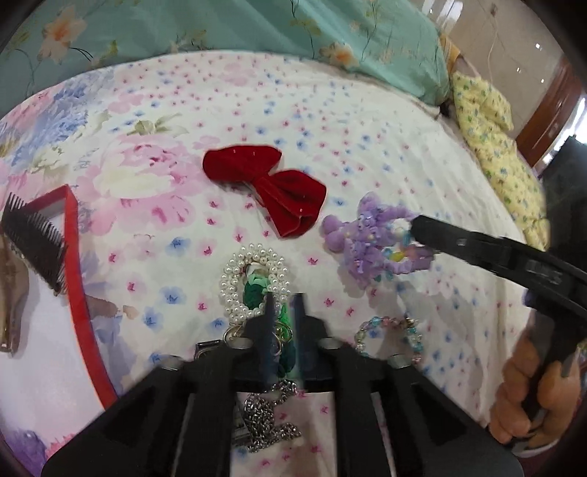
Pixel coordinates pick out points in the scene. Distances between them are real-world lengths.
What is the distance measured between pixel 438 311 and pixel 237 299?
18.8 centimetres

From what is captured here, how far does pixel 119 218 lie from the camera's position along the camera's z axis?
15.7 cm

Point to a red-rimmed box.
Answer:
(79, 293)

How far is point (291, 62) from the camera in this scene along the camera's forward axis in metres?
0.35

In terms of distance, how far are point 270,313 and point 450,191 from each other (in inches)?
13.67

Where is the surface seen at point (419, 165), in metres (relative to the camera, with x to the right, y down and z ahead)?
(0.211, -0.116, 0.289)

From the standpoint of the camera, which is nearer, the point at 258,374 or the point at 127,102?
the point at 258,374

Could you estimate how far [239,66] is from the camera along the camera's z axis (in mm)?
304

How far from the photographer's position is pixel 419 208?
24.2cm

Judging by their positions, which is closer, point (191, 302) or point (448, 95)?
point (191, 302)

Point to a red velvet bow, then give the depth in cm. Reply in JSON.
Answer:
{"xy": [267, 183], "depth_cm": 20.6}

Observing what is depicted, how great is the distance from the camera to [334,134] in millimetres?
279

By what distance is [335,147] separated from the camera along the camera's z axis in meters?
0.27

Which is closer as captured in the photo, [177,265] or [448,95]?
[177,265]

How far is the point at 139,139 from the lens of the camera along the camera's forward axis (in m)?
0.21

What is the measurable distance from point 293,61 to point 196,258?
423mm

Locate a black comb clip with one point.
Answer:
[33, 235]

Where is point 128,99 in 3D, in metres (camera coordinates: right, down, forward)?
(-0.223, -0.205, 0.222)

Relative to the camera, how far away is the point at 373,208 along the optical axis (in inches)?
6.22
